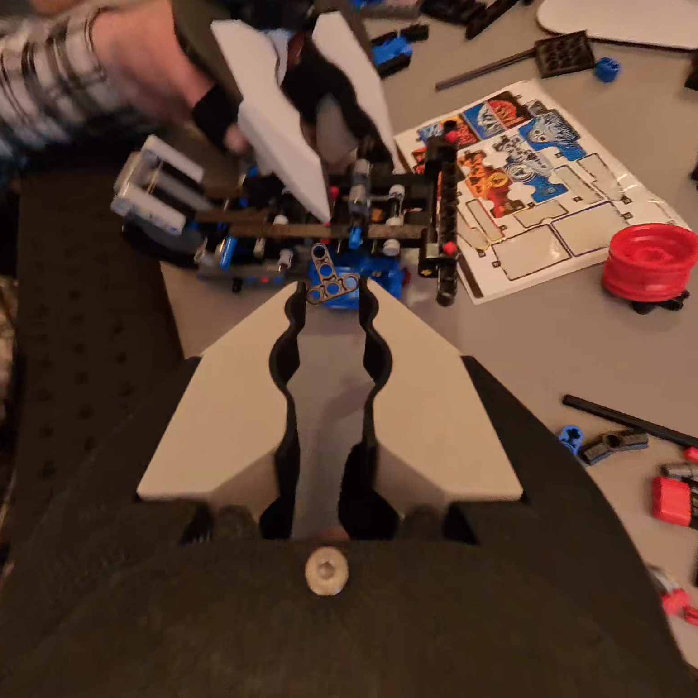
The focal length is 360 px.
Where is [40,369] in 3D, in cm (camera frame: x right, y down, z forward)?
(-18.5, 1.1, 21.0)

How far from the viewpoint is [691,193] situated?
0.189m

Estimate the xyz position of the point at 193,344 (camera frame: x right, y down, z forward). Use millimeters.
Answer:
(-96, -4, 219)

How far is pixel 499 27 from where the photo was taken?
0.873ft

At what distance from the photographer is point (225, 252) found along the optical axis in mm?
174

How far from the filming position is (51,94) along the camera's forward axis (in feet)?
0.769

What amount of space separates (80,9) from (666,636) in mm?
785

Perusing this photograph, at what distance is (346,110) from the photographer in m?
0.186

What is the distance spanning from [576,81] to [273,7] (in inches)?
7.77

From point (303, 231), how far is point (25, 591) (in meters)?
0.150

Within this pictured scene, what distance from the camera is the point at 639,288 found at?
165 millimetres

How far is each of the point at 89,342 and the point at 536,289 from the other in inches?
9.96

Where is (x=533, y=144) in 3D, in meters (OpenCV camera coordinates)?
(0.113, -0.129, 0.221)

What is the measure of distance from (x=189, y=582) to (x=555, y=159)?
261 millimetres

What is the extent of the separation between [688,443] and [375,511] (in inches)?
4.89

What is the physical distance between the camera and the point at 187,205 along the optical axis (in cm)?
18.1

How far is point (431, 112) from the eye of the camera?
24.9cm

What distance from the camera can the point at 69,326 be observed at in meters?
0.218
